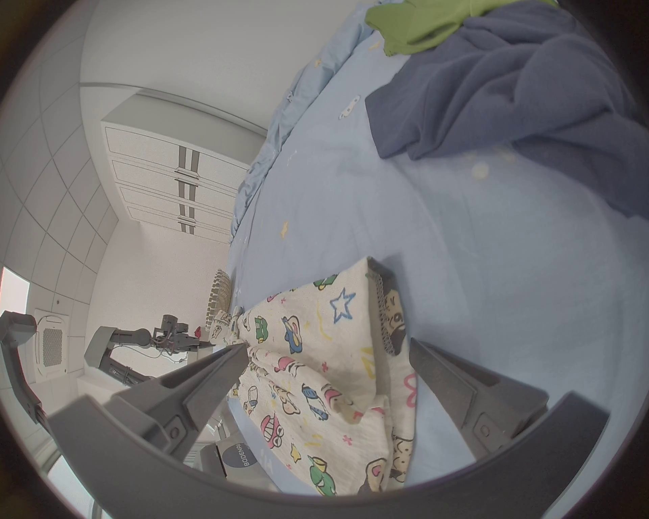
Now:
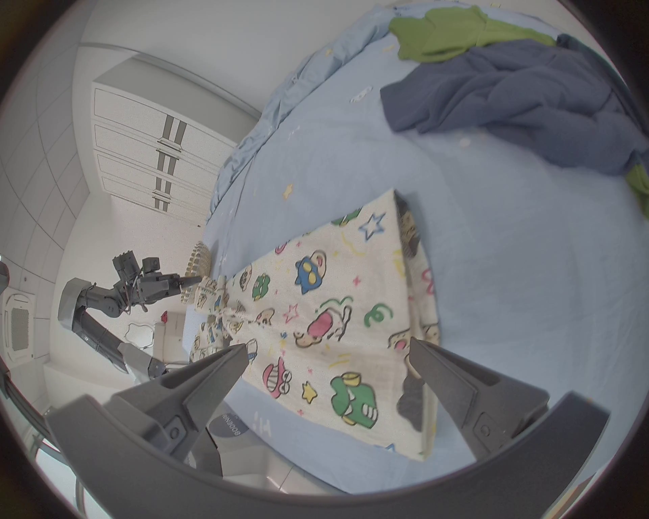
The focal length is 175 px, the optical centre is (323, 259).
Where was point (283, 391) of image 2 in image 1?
[276, 444]
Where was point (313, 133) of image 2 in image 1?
[306, 160]
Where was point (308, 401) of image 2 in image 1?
[294, 460]
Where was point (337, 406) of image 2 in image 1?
[313, 476]
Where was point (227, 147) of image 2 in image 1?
[243, 170]
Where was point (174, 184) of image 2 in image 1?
[197, 209]
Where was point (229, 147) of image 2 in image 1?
[244, 170]
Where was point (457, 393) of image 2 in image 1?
on the gripper
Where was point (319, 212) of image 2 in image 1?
[307, 264]
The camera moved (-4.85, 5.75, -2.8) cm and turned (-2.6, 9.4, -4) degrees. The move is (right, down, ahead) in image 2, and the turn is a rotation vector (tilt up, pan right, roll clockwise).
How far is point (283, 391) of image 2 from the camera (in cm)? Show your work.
Match in image 1: (276, 444)
Lens distortion: too large to triangulate
Depth by eye ≈ 16.7 cm
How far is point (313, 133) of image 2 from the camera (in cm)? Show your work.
Match in image 1: (306, 160)
Lens distortion: too large to triangulate
Depth by eye ≈ 33.2 cm
